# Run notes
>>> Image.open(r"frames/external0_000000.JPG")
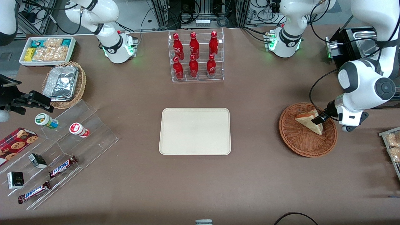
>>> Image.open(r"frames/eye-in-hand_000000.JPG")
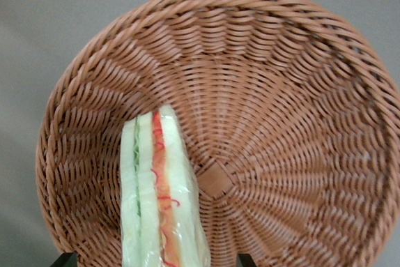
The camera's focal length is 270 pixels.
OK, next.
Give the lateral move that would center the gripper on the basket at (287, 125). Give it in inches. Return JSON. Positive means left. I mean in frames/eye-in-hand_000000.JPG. {"left_in": -4.3}
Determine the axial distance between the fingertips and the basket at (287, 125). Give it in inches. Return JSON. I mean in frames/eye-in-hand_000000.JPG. {"result_in": 3.4}
